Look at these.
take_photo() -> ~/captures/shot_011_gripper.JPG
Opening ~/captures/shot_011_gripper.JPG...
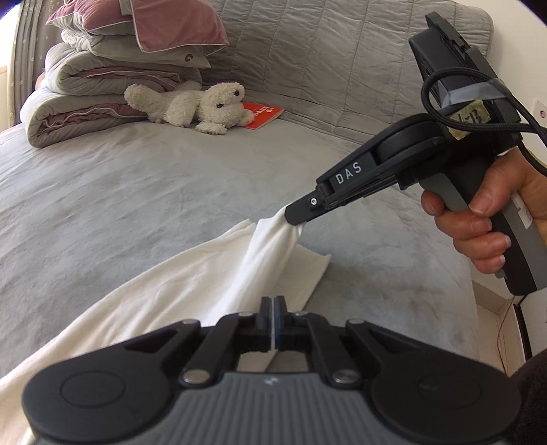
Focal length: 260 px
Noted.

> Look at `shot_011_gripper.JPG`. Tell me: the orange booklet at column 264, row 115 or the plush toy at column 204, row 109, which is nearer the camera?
the plush toy
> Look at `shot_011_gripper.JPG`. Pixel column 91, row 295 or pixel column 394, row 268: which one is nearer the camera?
pixel column 91, row 295
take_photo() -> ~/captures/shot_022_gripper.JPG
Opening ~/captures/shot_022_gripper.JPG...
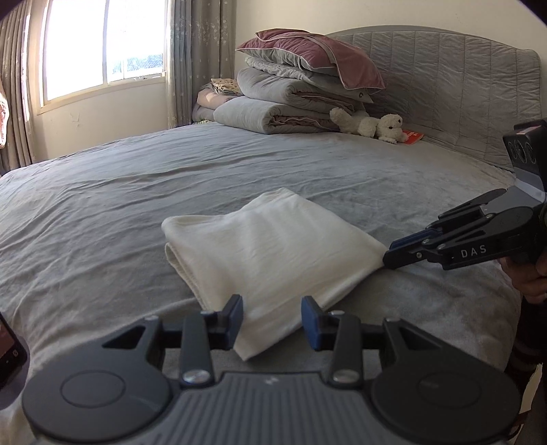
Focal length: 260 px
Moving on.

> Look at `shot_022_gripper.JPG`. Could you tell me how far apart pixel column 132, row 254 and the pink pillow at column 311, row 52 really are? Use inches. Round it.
37 in
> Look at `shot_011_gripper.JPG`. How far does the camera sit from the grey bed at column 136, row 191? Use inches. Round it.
12 in
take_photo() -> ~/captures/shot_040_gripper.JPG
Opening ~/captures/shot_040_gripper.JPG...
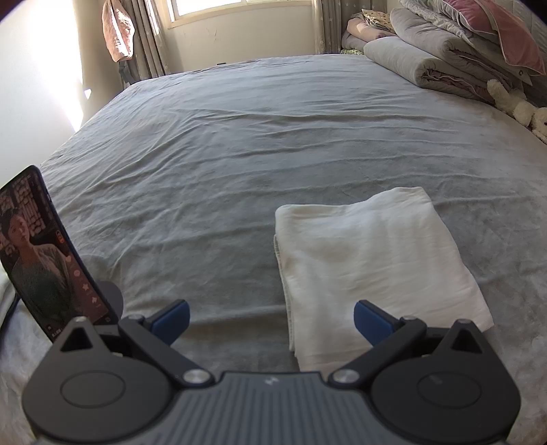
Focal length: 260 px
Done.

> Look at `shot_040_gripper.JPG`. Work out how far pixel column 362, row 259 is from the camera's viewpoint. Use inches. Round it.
8 in
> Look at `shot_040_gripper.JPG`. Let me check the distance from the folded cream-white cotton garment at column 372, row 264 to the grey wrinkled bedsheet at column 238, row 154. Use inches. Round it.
11 in
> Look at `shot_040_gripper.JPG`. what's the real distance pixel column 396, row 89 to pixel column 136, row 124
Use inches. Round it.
32 in
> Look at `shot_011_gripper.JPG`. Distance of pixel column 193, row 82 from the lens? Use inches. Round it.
26 in
